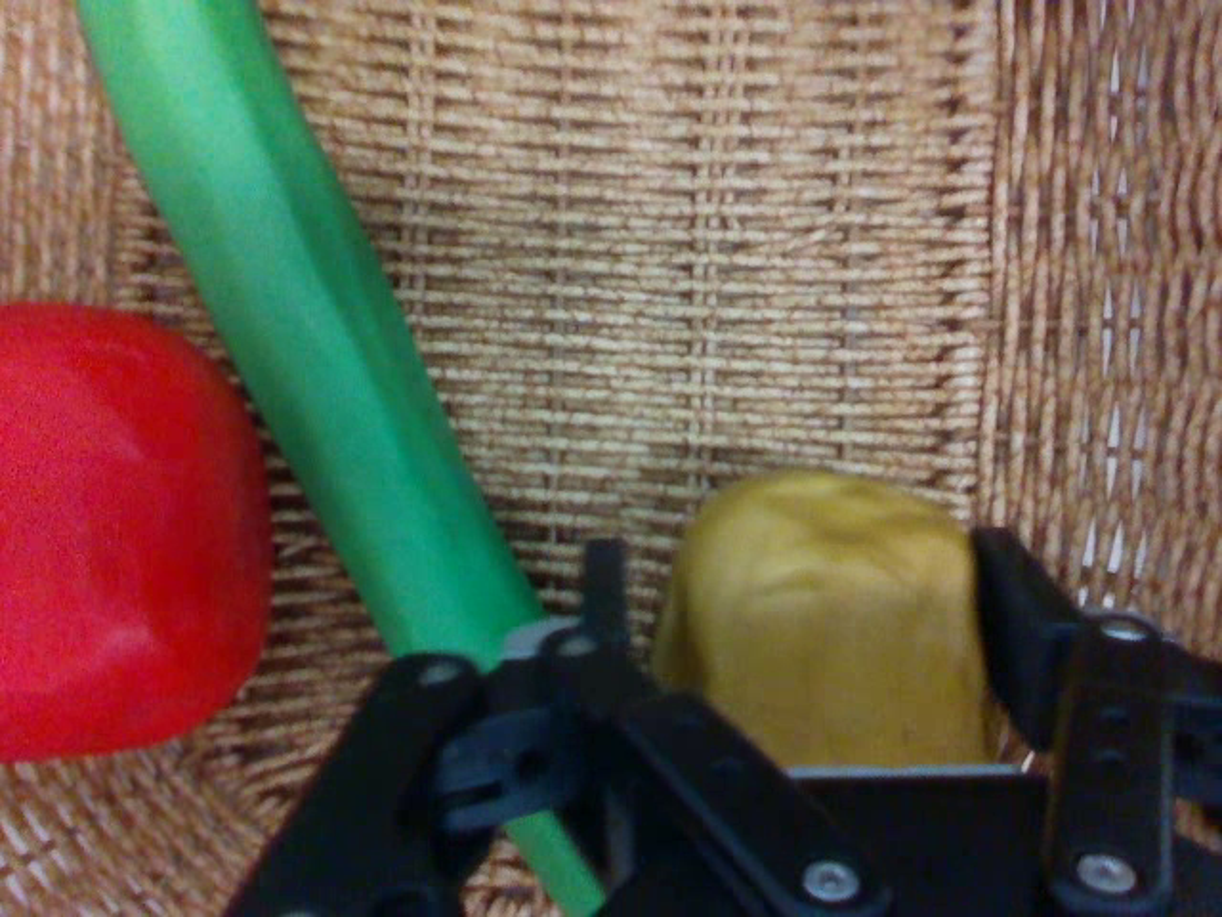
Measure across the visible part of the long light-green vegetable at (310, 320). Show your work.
True size ≈ 3.1 cm
Opposite edges: (236, 357), (387, 283)
Apparent size = √((387 - 236)² + (357 - 283)²) = 168 px
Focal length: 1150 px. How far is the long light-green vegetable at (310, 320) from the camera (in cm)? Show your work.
Depth = focal length · true size / apparent size = 1150 · 3.1 / 168 = 21.2 cm
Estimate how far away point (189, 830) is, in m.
0.232
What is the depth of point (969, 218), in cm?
22.4
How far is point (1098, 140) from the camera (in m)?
0.217
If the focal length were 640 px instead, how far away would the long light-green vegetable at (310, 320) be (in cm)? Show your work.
Depth = focal length · true size / apparent size = 640 · 3.1 / 168 = 11.8 cm
